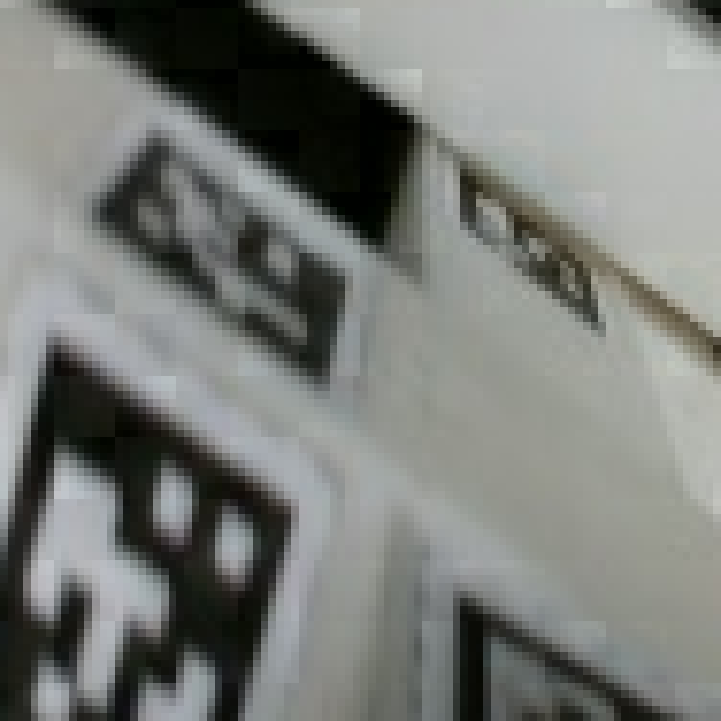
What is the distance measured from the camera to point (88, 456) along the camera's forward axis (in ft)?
0.335

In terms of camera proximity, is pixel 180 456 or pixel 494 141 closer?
pixel 180 456

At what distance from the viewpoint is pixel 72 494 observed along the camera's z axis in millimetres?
103

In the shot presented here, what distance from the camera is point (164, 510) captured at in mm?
102

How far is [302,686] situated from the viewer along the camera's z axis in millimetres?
103

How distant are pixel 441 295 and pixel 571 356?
19mm

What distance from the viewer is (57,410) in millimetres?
102

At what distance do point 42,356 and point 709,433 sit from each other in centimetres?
9.7

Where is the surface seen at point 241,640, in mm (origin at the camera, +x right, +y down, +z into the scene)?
(-10, 13, 103)

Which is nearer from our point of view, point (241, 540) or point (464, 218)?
point (241, 540)

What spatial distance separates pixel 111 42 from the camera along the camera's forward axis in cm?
18.8

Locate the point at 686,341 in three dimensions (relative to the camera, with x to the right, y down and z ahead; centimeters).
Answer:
(4.6, -0.1, 16.7)

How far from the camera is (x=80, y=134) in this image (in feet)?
0.374

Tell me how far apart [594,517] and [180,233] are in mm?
41

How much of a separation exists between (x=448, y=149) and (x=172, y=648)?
0.073 metres

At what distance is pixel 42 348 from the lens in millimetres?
101

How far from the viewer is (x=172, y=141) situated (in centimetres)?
12.2

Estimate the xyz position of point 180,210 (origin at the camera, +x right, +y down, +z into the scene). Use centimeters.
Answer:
(-1.6, -0.8, 11.3)

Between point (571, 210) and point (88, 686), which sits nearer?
point (88, 686)

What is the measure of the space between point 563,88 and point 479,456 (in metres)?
0.061
